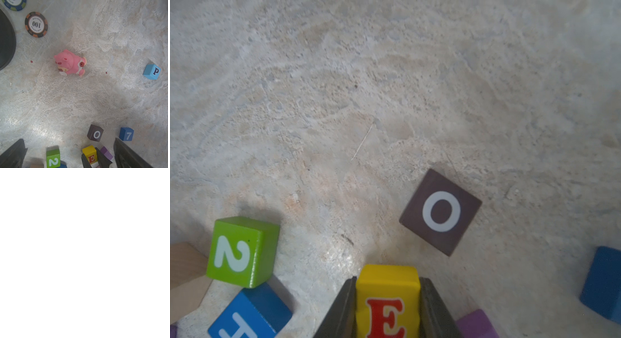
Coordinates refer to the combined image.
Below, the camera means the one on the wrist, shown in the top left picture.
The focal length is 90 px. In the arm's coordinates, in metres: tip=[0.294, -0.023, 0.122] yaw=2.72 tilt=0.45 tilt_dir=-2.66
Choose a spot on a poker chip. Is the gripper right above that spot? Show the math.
Poker chip: pixel (36, 25)
Going straight down, the gripper lands at: (55, 107)
Offset right in the picture ~ -0.031 m
Offset up in the picture ~ 0.147 m
Picture right, in the arm's axes = (cos(yaw), sin(yaw)) = (cos(2.72), sin(2.72)) = (-0.912, 0.409)
Picture up, in the arm's axes = (-sin(yaw), cos(yaw)) = (-0.409, -0.912)
Move = offset right * picture right + offset up * picture up = -0.031 * (-0.912, 0.409) + 0.147 * (-0.409, -0.912) = (-0.032, -0.147) m
New position = tip + move = (0.294, -0.023) + (-0.032, -0.147) = (0.262, -0.170) m
Length of the move = sqrt((-0.032)**2 + (-0.147)**2) = 0.150 m
Lined up (within 0.02 m)? 0.150 >= 0.02, so no
